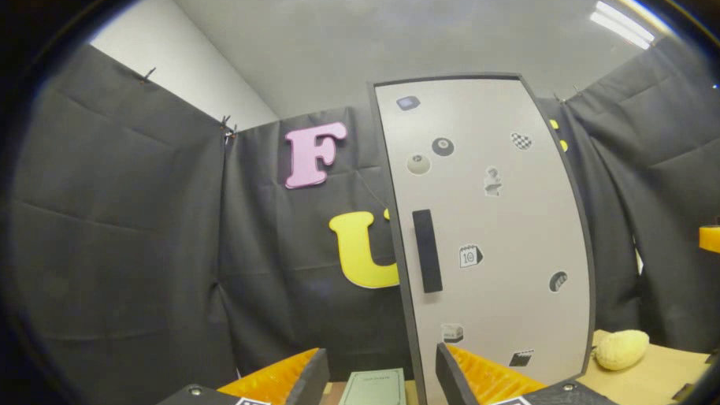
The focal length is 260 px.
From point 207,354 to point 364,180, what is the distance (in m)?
1.08

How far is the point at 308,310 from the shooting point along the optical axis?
2.966 feet

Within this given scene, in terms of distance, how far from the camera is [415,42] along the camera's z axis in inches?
76.58

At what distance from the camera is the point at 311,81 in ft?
8.34

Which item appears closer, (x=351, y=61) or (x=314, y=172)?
(x=314, y=172)

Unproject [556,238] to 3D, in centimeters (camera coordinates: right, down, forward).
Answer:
(39.5, 7.4, 39.0)

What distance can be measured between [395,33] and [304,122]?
154.3 centimetres

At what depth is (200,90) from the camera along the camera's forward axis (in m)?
1.55

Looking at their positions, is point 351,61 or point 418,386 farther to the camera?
point 351,61

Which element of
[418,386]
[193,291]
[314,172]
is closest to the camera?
[418,386]

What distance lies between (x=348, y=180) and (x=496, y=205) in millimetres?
750

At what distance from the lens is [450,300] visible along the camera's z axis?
16.18 inches

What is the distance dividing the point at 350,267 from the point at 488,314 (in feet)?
2.01

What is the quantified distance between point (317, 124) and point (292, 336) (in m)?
1.20

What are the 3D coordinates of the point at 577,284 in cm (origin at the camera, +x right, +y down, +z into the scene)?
(44.4, 18.2, 34.4)

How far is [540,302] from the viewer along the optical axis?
360 millimetres

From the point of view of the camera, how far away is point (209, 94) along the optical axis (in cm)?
167.5

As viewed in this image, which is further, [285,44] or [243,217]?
[285,44]

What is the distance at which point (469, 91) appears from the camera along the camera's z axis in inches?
21.89

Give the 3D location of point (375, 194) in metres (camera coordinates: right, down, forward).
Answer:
(0.064, -0.040, 1.062)

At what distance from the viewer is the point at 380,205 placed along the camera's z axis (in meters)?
1.03

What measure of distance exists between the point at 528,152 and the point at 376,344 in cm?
90.3

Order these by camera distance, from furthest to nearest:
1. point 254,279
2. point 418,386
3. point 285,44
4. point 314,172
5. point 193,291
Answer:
point 285,44 > point 314,172 > point 254,279 > point 193,291 > point 418,386
